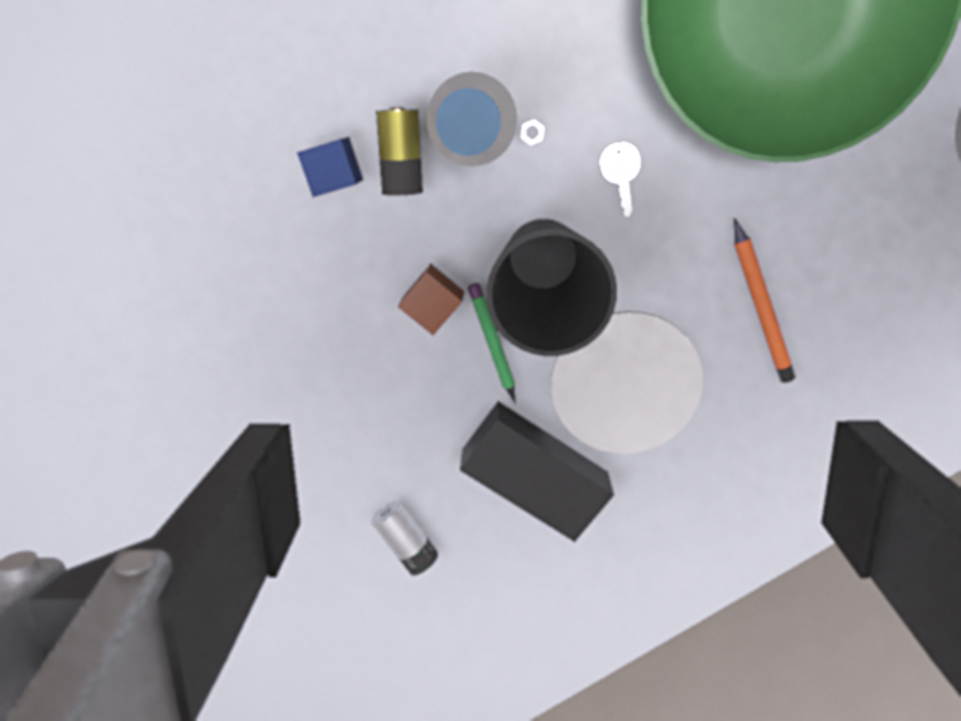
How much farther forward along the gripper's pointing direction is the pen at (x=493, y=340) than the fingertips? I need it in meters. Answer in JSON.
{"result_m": 0.358}
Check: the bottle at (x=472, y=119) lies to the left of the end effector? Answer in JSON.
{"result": true}
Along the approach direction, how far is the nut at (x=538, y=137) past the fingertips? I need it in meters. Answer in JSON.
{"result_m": 0.362}
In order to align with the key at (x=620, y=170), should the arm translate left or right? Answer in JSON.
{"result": "right"}
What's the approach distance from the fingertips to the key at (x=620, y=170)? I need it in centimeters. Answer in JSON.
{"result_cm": 36.5}
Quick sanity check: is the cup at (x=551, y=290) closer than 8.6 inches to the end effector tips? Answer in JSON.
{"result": false}
